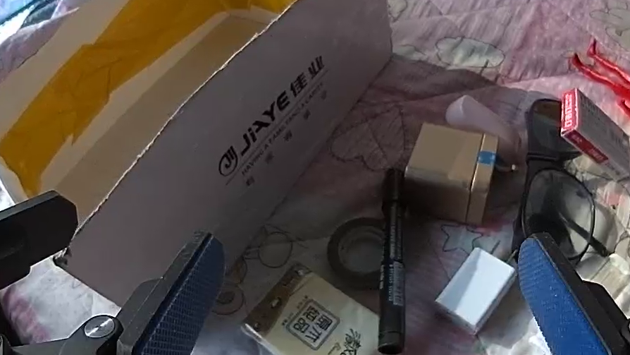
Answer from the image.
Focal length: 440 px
**Can I get the width of the small brown box at pixel (450, 166)? Roughly is fine. Use a full sentence.**
To grasp the small brown box at pixel (450, 166), the gripper must open about 0.05 m.

